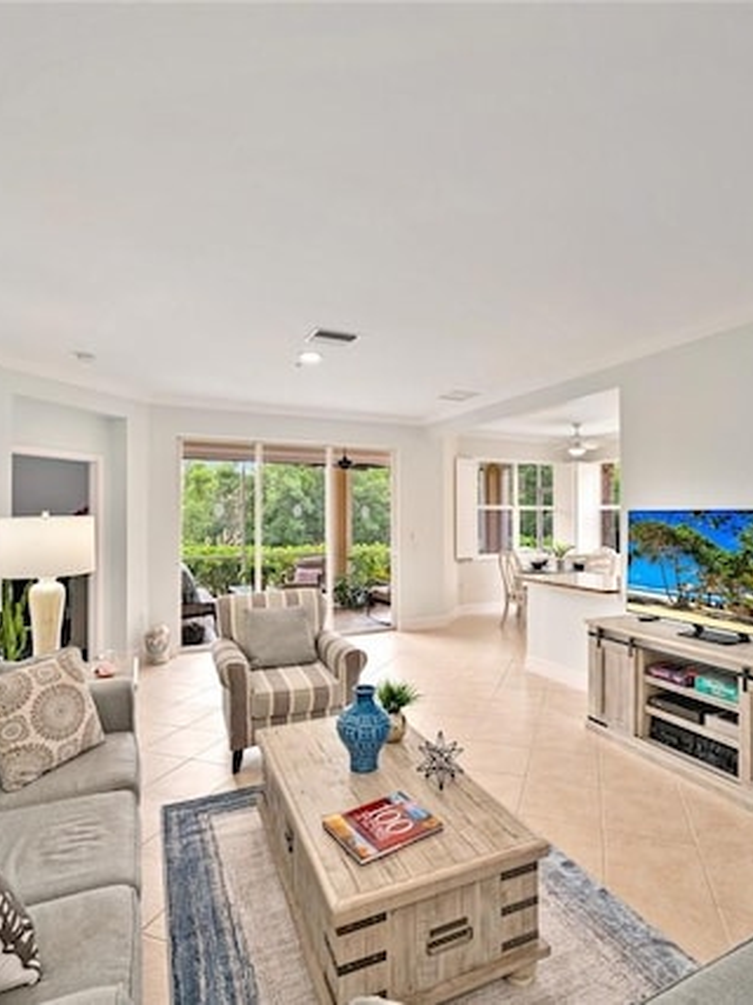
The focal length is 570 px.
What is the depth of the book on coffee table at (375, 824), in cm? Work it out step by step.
Edges: (338, 845), (431, 812)
Physical size ≈ 30.8 cm
Apparent size = sqrt((431 - 338)^2 + (845 - 812)^2) = 99 px
Depth = focal length * physical size / apparent size = 570 * 30.8 / 99 = 177.3 cm
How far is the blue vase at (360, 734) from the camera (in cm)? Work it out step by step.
Edges: (353, 695), (377, 768)
Physical size ≈ 29.3 cm
Apparent size = sqrt((377 - 353)^2 + (768 - 695)^2) = 77 px
Depth = focal length * physical size / apparent size = 570 * 29.3 / 77 = 216.9 cm
